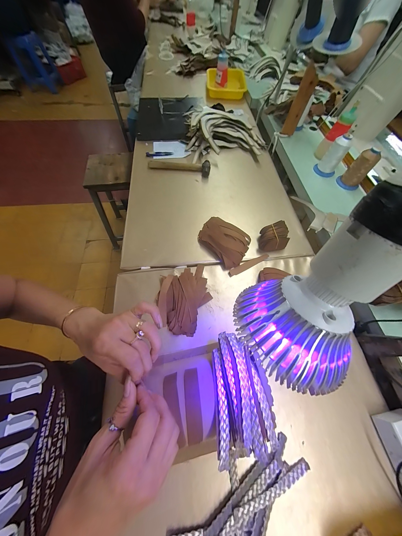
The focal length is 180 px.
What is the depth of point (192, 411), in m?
0.236
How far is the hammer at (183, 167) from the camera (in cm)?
62.2
